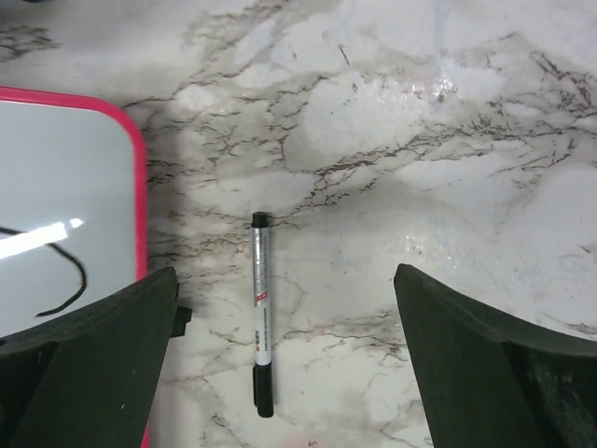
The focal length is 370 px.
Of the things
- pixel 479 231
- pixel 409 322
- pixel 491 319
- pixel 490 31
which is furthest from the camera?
pixel 479 231

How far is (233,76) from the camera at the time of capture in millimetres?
200

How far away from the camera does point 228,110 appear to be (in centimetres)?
20.5

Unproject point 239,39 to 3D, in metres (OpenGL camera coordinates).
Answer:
(-0.033, 0.100, -0.195)

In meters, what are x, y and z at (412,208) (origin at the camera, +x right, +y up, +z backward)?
(0.065, 0.010, -0.212)

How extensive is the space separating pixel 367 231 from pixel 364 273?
1.06 inches

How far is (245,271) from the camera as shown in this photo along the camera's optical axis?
0.231 m

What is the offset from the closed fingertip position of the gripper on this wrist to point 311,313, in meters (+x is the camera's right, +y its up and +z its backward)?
(0.012, -0.036, -0.086)

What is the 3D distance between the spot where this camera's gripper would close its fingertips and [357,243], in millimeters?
82

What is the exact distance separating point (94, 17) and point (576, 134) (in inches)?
10.56

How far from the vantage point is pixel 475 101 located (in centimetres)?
19.4

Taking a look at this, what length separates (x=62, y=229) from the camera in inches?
7.15

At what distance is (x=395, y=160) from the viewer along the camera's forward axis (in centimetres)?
20.5

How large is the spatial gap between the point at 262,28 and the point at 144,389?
0.177 metres

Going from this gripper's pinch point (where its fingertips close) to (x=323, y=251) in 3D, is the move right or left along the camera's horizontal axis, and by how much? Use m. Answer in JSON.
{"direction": "right", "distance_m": 0.019}

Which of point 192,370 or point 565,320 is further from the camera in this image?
point 192,370

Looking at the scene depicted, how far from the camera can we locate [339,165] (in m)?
0.208

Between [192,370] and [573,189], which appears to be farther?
[192,370]

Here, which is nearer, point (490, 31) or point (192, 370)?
point (490, 31)

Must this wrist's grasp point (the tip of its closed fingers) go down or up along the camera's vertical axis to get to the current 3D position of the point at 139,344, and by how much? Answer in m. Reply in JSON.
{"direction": "down", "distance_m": 0.017}

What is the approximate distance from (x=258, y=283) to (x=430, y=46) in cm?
16.3

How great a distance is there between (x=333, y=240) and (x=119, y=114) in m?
0.132

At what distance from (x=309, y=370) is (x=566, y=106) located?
21.6 centimetres

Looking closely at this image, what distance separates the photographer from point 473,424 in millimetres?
85

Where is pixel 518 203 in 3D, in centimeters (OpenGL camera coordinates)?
(12.3, 1.3, -20.6)

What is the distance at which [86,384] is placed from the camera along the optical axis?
0.280 ft

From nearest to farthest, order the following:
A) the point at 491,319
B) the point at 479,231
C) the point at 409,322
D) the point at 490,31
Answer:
the point at 491,319 < the point at 409,322 < the point at 490,31 < the point at 479,231
